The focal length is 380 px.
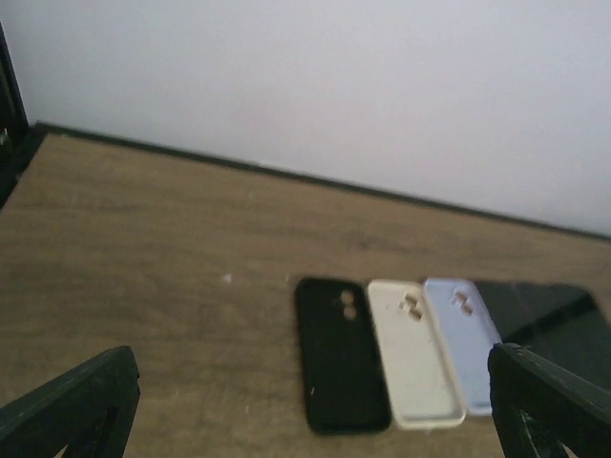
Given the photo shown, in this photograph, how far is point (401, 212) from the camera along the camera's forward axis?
0.536m

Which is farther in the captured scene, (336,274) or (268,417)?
(336,274)

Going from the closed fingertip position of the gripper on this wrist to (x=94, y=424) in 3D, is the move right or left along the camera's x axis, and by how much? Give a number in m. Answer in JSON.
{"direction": "left", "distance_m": 0.047}

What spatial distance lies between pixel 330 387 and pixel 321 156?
1.019 feet

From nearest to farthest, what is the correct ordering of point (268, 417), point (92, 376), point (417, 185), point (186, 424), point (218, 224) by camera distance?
point (92, 376), point (186, 424), point (268, 417), point (218, 224), point (417, 185)

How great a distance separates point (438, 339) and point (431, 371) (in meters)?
0.040

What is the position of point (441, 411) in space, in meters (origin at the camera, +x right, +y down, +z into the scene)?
(0.125, 0.170, 0.351)

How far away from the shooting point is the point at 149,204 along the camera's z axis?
403 mm

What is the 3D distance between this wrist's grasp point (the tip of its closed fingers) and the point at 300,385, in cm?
25.6

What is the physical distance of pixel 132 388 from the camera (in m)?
0.092

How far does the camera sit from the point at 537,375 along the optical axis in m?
0.074

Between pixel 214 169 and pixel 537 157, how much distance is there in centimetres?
47.4

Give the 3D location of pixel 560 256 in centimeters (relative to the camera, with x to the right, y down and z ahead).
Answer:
(40.6, 3.9, 59.8)

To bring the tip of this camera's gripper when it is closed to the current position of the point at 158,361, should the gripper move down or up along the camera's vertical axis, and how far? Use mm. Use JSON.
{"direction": "down", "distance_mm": 71}

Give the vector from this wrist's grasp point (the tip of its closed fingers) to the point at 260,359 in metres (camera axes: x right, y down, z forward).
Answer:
(-0.045, 0.079, 0.239)

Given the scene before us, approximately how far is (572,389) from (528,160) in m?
0.588

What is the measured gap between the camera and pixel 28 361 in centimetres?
27.6

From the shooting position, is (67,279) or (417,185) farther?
(417,185)

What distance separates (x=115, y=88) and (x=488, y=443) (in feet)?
1.777

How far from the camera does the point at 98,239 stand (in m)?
0.358

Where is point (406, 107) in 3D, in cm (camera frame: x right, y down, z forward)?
(12.3, -15.9, 47.3)

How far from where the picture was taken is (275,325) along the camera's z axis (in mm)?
360

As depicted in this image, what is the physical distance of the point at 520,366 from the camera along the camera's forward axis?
0.079m

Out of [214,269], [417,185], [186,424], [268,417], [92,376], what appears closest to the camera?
[92,376]

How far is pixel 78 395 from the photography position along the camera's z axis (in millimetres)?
72

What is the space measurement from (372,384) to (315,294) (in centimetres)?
10.4

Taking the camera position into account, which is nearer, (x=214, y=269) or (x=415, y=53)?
(x=214, y=269)
